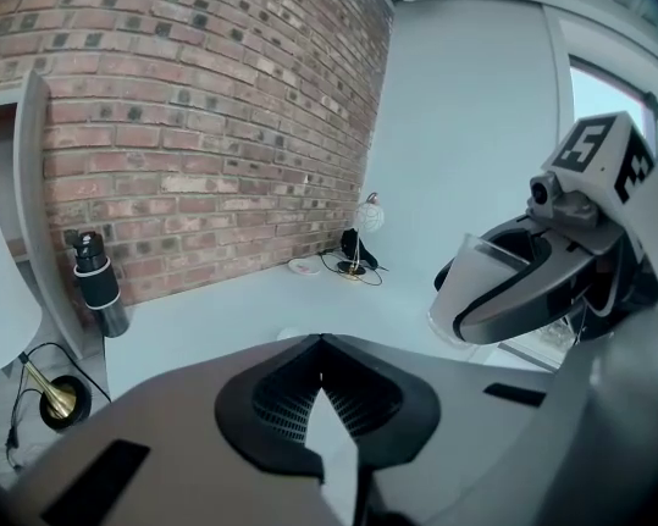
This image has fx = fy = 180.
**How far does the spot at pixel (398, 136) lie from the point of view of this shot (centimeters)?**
~93.9 cm

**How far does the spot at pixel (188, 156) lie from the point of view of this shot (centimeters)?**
~36.5 cm

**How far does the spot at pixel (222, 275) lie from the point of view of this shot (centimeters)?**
~61.3 cm

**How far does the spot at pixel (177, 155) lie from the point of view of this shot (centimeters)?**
~34.1 cm

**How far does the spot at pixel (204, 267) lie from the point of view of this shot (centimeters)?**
~54.2 cm

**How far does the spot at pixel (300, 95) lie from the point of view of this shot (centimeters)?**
~52.5 cm

